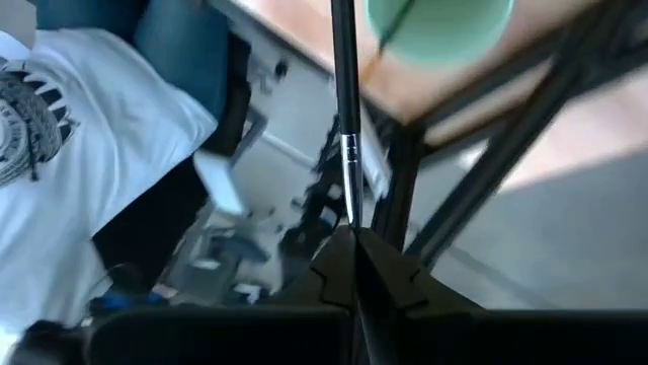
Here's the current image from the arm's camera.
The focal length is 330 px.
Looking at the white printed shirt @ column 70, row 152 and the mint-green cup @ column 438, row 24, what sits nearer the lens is the mint-green cup.
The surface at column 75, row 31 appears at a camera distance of 58 cm.
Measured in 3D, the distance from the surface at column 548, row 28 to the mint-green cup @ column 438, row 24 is 13 cm.
